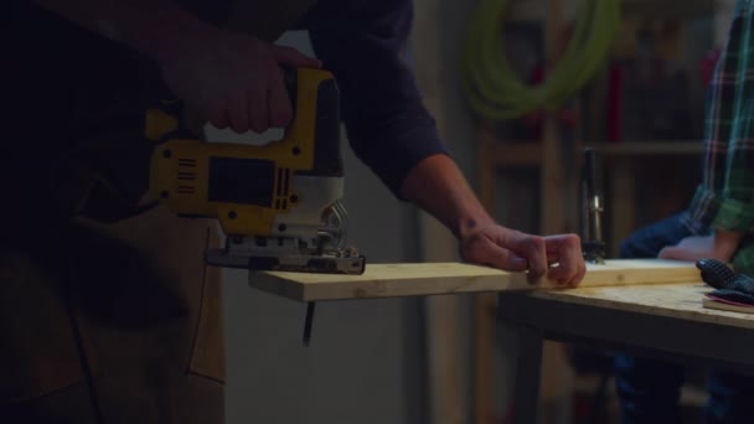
The wooden plank at (458, 278) sits 1.61 metres from the camera.
Of the black and yellow power tool at (266, 185) and the hand tool on bench at (592, 210), the lower depth value goes to the black and yellow power tool.
The point at (403, 134) lies at roughly 1.82 metres from the camera.
